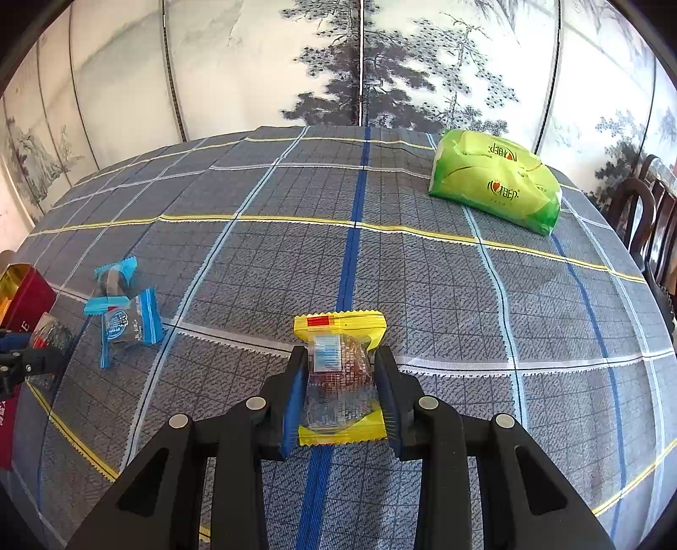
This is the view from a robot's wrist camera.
The spot at x=276, y=338: more than 3 in from the lens or not?
Answer: Yes.
The spot at x=276, y=338 and the spot at x=225, y=166: distance? Use inches.
Answer: My estimate is 10.5 in.
What distance separates the spot at x=417, y=477 from the camera? Use inches.
Answer: That's 3.5 in.
Give me the difference in range between the spot at x=542, y=254 and the spot at x=335, y=481, the first being farther. Use inches.
Answer: The spot at x=542, y=254 sits 3.6 in further back.
